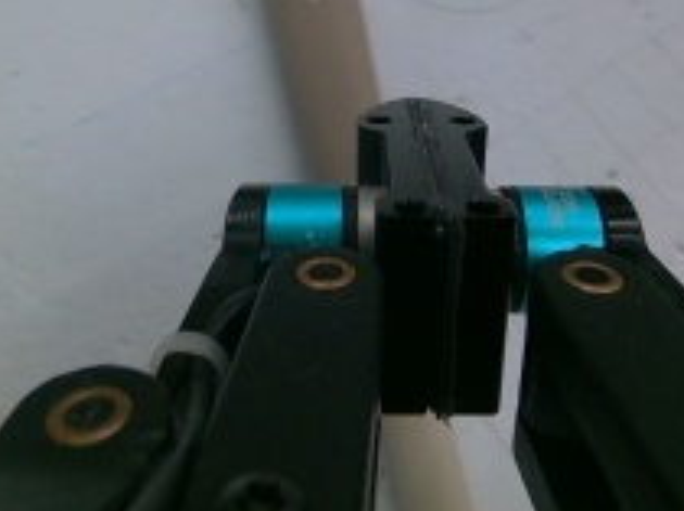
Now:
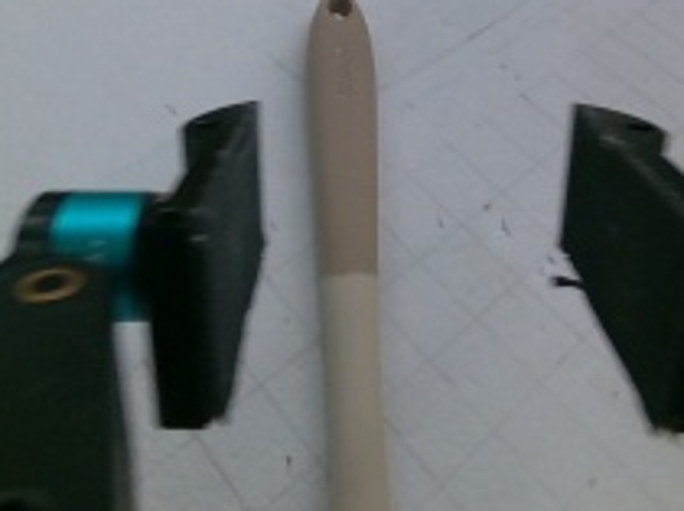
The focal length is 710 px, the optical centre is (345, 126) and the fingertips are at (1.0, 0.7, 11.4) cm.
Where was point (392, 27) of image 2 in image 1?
out of view
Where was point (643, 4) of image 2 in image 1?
out of view
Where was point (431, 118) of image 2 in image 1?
[550, 55]
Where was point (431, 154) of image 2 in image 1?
[550, 100]
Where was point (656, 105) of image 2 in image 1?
out of view
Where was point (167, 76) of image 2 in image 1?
out of view
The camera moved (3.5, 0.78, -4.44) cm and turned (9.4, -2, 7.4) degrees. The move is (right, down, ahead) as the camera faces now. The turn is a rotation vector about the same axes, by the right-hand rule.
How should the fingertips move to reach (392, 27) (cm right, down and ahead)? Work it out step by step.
Same point in image 1: out of view, so can't triangulate
Depth ≈ 27.6 cm
Right of the camera = (x − centre x) × depth / focal length = (392 − 345) × 27.6 / 710 = 1.8 cm
Down from the camera = (y − centre y) × depth / focal length = (27 − 126) × 27.6 / 710 = -3.8 cm
From the fingertips = (right, down, depth) − fingertips = (1.8, -3.8, 27.6) − (1.0, 0.7, 11.4) = (0.8, -4.5, 16.2) cm
If I closed now, would that point be between the fingertips? no
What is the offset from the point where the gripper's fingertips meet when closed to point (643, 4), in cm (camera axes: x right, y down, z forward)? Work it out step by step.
Same point in image 1: out of view, so can't triangulate
Depth ≈ 30.3 cm
Right of the camera = (x − centre x) × depth / focal length = (643 − 345) × 30.3 / 710 = 12.7 cm
Down from the camera = (y − centre y) × depth / focal length = (4 − 126) × 30.3 / 710 = -5.2 cm
From the fingertips = (right, down, depth) − fingertips = (12.7, -5.2, 30.3) − (1.0, 0.7, 11.4) = (11.7, -5.9, 18.9) cm
If I closed now, would that point be between the fingertips? no
